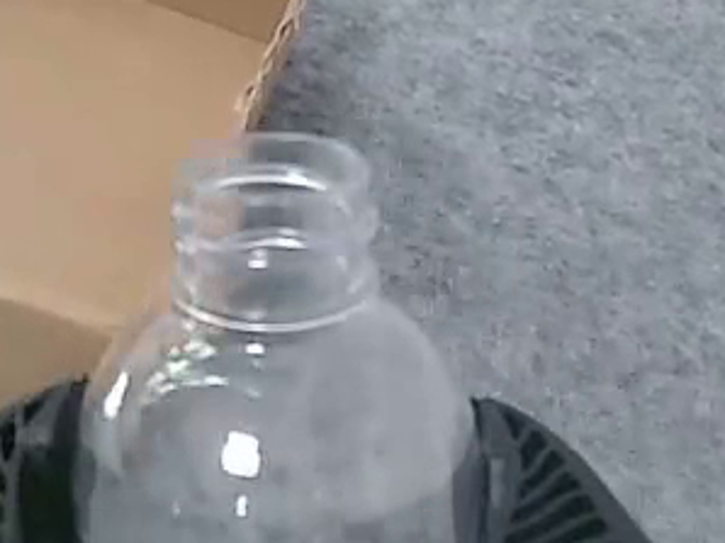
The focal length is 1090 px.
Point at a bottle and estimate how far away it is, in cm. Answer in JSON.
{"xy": [280, 463], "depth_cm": 10.9}
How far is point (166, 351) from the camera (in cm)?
11.5
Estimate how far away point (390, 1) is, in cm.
32.2
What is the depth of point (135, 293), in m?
0.246
